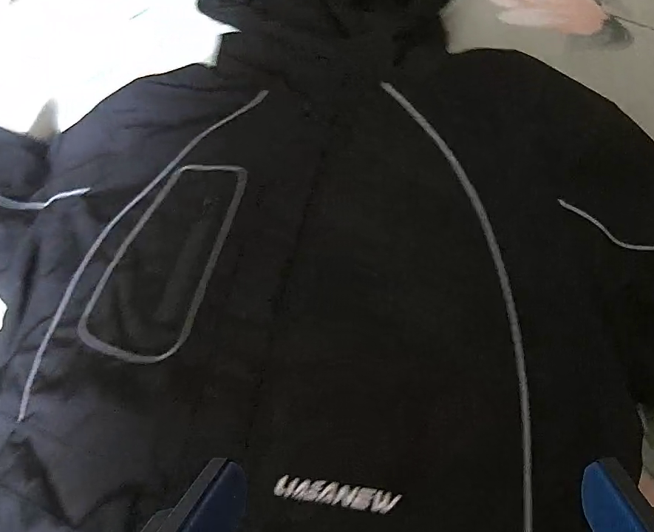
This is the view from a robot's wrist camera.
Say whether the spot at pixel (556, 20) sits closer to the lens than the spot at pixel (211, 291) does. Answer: No.
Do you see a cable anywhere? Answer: No.
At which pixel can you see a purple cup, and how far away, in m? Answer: I don't see any purple cup in this image.
